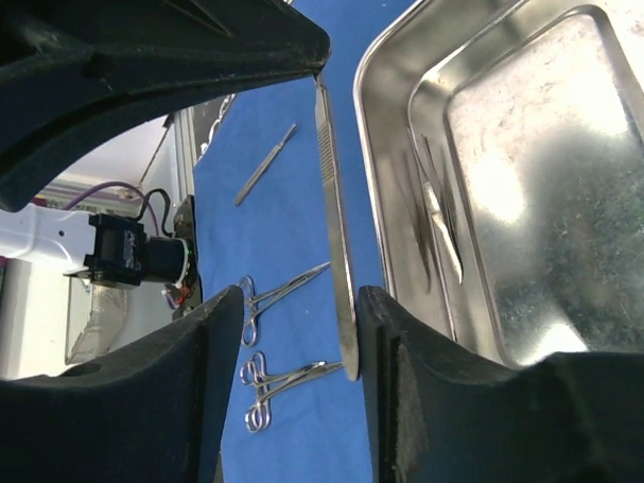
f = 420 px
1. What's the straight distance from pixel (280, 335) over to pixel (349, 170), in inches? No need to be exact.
About 6 inches.
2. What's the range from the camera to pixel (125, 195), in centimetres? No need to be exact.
I'd say 84 centimetres.
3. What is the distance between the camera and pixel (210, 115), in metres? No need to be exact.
I'd estimate 0.60 metres.
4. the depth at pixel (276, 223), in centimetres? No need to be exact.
The depth is 40 centimetres.
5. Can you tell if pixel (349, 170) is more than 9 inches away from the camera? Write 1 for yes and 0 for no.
1
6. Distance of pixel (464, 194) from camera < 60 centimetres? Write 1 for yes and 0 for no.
1
